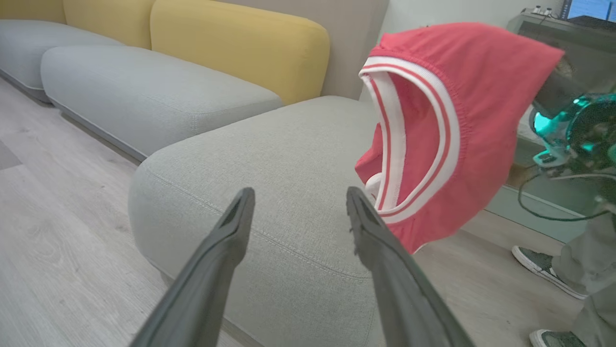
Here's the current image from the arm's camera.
Comparing the spot at x=150, y=127 with the spot at x=445, y=34, the nearer to the camera is the spot at x=445, y=34.
The estimated depth of the spot at x=255, y=296 from the camera is 0.388 meters.
Looking through the camera, the spot at x=551, y=215 is about 1.097 meters away.
Measured in 3D, the distance from the spot at x=320, y=81 to the spot at x=150, y=127 is 0.858 meters.
Checking the spot at x=440, y=167 against the spot at x=190, y=60, the farther from the camera turns out to be the spot at x=190, y=60.
The spot at x=320, y=81 appears at a camera distance of 1.300 meters.
From the spot at x=440, y=167 to the spot at x=190, y=60 it is 1.620 meters.
